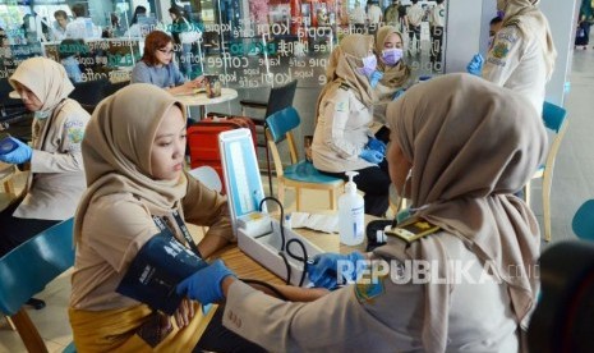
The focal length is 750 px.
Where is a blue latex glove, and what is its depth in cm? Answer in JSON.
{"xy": [206, 284], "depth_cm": 173.5}
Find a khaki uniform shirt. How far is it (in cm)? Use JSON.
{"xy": [130, 239], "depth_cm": 182.6}
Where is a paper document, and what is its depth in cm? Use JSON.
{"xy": [316, 221], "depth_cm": 217.6}
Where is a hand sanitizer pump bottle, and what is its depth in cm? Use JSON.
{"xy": [351, 214], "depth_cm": 205.5}
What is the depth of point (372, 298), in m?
1.46
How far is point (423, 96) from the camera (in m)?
1.53
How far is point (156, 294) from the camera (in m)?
1.81
